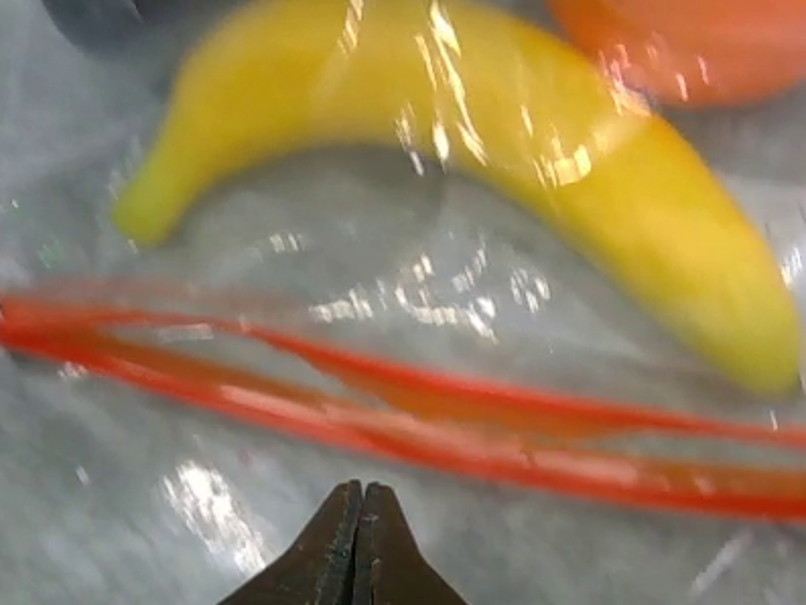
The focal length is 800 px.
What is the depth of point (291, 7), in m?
0.178
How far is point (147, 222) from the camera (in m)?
0.201
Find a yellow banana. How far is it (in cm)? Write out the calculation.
Pixel: (413, 65)
Endpoints: (176, 87), (756, 229)
Apparent size = √((756 − 176)² + (229 − 87)²) = 597 px
Actual size ≈ 13.5 cm
Distance from the camera = focal length × actual size ÷ apparent size = 800 × 13.5 ÷ 597 = 18.1 cm
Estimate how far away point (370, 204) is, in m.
0.202
